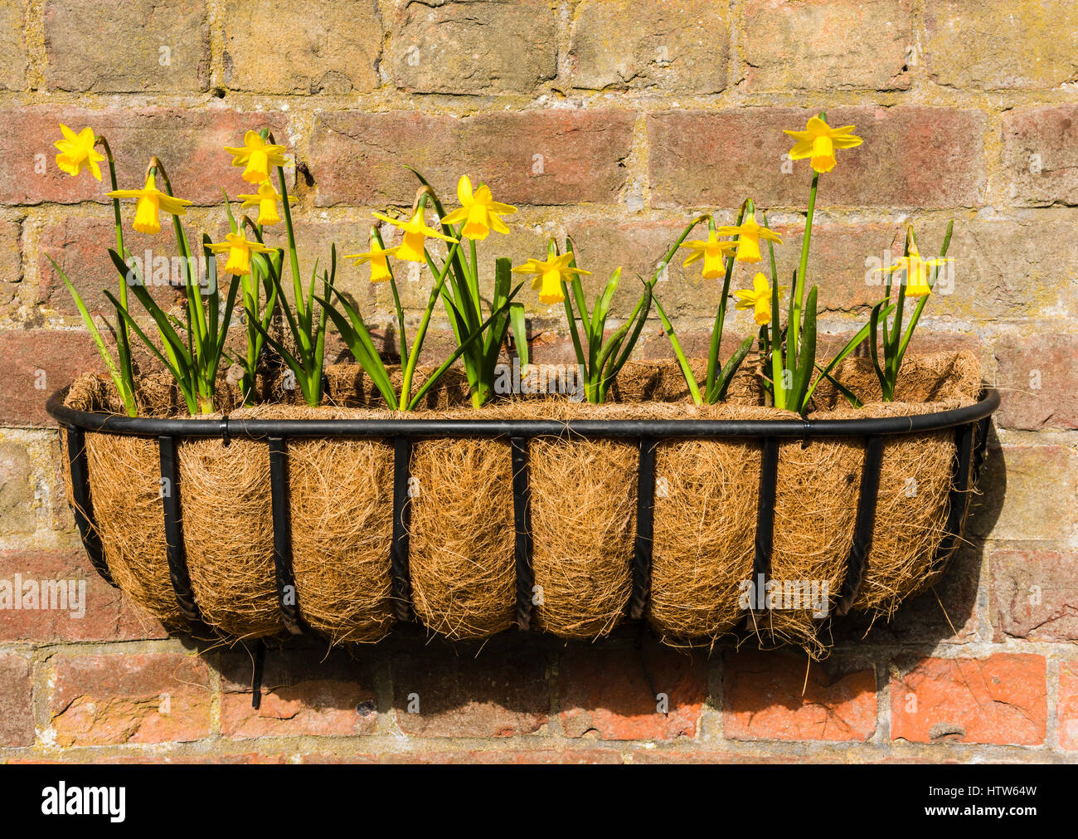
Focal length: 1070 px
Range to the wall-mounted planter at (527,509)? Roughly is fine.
66 centimetres
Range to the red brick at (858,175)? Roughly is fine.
77 centimetres
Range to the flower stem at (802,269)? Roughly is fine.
68 centimetres
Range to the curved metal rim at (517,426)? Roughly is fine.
64 centimetres
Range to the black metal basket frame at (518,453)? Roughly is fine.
65 centimetres
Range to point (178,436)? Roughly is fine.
64 centimetres
